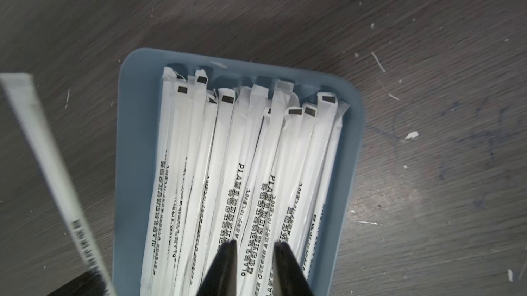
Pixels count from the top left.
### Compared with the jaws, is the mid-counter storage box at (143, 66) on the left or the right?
left

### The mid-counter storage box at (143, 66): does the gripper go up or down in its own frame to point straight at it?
up

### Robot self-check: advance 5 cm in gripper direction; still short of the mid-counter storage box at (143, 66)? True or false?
true

